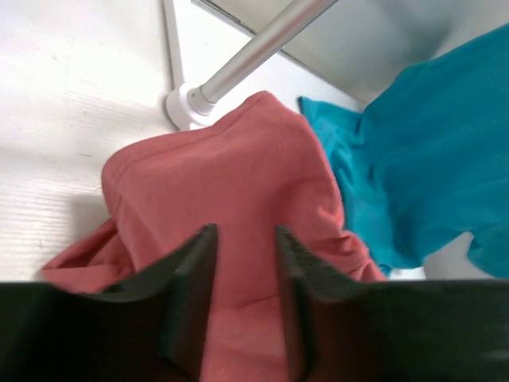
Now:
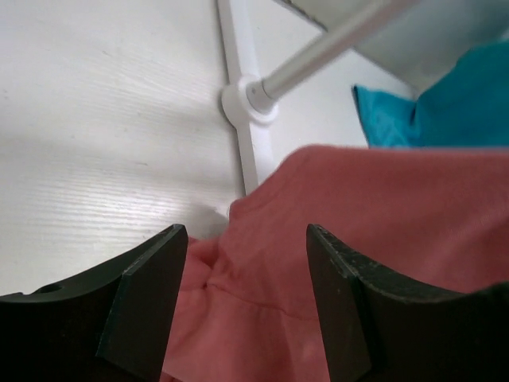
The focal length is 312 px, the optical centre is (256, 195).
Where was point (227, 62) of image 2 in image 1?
[172, 71]
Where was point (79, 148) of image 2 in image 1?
[25, 139]
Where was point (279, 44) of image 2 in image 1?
[225, 57]
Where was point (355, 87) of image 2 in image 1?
[300, 98]
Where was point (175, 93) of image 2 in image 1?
[121, 96]
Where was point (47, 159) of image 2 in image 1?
out of view
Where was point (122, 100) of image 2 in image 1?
[68, 99]
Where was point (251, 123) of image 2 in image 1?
[192, 124]
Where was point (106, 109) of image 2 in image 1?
[53, 106]
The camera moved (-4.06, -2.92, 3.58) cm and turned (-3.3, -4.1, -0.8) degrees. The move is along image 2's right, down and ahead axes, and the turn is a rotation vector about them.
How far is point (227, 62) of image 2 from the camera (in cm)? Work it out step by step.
In image 1: (172, 71)
Lens distortion: small
Without the rotation = (172, 71) rotated by (3.3, 4.1, 0.8) degrees = (196, 51)
Disparity in x = 196 - 227 = -31 px
Pixels from centre = 196 - 256 = -60 px
Depth = (focal length * move right - pixels from centre * move ahead) / disparity = (312 * (-4.06) - (-60) * 3.58) / (-31) = (-1266.72 - (-214.8)) / (-31) = -1051.92 / (-31) = 33.9 cm
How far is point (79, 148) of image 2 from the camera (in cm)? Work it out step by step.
In image 1: (25, 139)
Lens distortion: small
Without the rotation = (25, 139) rotated by (3.3, 4.1, 0.8) degrees = (56, 120)
Disparity in y = 120 - 148 = -28 px
Pixels from centre = 120 - 195 = -75 px
Depth = (focal length * move down - pixels from centre * move ahead) / disparity = (312 * (-2.92) - (-75) * 3.58) / (-28) = (-911.04 - (-268.5)) / (-28) = -642.54 / (-28) = 22.9 cm
